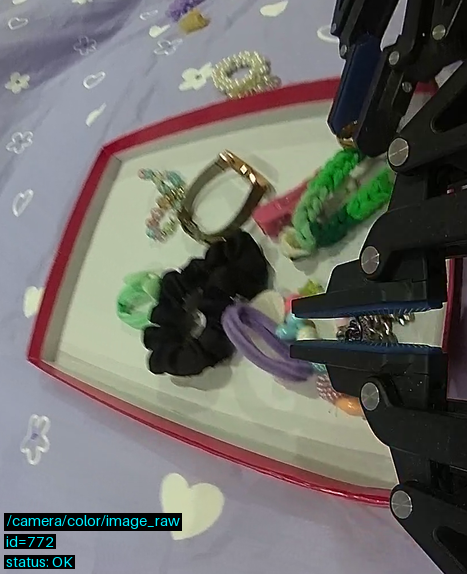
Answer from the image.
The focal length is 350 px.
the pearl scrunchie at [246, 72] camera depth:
28 cm.
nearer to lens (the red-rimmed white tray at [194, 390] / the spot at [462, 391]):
The spot at [462, 391].
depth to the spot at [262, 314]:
17 cm.
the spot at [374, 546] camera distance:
11 cm.
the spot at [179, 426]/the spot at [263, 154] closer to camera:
The spot at [179, 426].
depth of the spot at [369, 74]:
14 cm.
